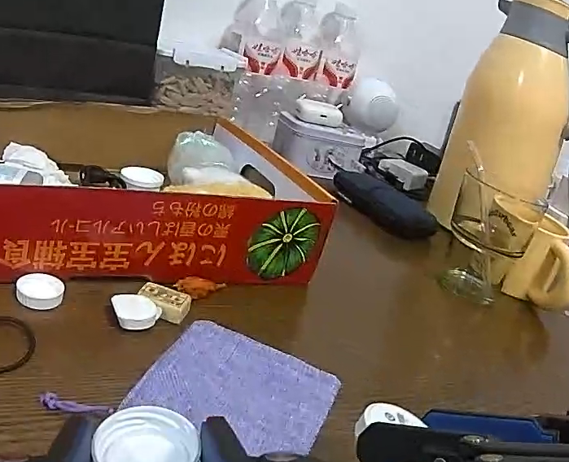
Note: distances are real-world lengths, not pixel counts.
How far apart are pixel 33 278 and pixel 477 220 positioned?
1.315ft

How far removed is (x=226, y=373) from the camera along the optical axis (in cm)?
33.3

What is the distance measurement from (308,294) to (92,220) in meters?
0.178

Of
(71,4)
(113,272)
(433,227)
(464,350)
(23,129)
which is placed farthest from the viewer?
(433,227)

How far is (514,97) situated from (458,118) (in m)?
0.089

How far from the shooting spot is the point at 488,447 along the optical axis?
0.168 m

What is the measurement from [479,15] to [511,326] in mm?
616

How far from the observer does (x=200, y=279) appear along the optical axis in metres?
0.422

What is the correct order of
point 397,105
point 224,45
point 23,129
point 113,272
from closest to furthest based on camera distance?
point 113,272 → point 23,129 → point 224,45 → point 397,105

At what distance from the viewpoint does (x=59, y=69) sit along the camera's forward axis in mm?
605

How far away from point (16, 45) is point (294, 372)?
455 millimetres

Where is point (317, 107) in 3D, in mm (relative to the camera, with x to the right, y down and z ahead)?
(45, -157, 769)

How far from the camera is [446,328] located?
1.588 feet

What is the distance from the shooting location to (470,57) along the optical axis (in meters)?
0.971

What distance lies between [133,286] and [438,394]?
0.217 meters

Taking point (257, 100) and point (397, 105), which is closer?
point (257, 100)

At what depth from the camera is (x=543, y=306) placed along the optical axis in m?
0.575

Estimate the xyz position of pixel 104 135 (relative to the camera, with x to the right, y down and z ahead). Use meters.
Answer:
(-0.173, -0.095, 0.570)

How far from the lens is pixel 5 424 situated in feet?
0.815

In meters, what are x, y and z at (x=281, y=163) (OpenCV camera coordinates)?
(-0.002, -0.058, 0.523)

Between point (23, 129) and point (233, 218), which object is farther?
point (23, 129)

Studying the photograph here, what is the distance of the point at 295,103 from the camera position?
2.619 ft
